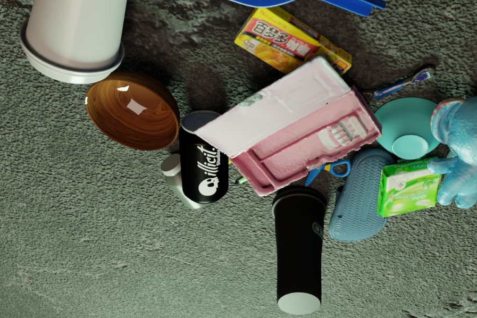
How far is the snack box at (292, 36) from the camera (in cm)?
68.2
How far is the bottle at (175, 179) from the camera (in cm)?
90.5
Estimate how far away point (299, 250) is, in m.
0.816
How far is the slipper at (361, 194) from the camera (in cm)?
86.5
